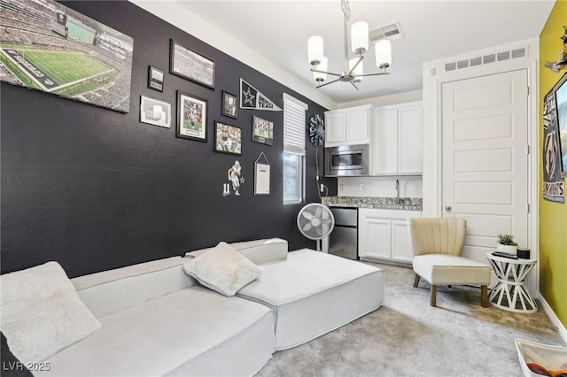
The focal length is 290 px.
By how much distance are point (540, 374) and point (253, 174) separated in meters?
2.70

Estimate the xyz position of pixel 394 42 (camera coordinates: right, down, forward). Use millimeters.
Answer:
(1182, -1550, 3043)

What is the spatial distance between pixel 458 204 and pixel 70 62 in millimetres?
3882

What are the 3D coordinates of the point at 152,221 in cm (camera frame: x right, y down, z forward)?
(-104, 26, 228)

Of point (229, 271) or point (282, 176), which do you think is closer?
point (229, 271)

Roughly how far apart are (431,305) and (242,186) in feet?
7.13

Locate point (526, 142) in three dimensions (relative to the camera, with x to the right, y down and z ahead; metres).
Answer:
(2.56, -0.49, 3.02)

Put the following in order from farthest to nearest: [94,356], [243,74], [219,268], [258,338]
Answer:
[243,74], [219,268], [258,338], [94,356]

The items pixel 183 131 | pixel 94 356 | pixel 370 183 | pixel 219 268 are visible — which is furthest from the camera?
pixel 370 183

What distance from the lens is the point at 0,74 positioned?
4.99 ft

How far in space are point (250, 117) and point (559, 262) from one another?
306 cm

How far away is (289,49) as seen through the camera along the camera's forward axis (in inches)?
125

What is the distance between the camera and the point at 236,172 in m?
3.04

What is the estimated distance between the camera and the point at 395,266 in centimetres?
412

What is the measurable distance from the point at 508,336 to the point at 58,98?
3.45 metres

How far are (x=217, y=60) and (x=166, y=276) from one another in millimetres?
2076

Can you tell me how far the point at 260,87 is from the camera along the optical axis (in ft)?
11.1

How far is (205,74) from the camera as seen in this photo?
8.90ft

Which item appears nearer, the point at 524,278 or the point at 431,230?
the point at 524,278

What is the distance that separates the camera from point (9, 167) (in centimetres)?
158

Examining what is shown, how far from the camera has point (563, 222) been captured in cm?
211

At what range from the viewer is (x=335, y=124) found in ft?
15.4

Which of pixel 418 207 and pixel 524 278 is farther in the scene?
pixel 418 207
